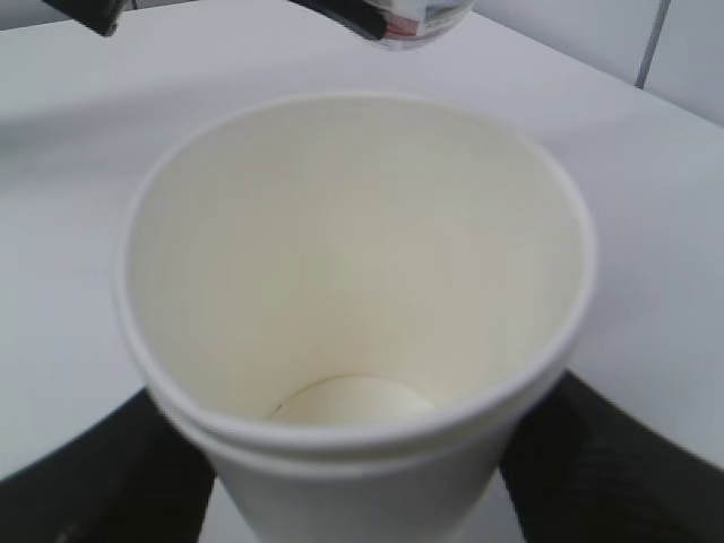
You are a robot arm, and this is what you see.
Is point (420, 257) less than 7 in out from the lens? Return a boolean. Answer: True
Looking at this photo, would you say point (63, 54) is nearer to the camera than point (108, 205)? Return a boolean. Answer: False
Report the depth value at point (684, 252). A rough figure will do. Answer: 11 in.
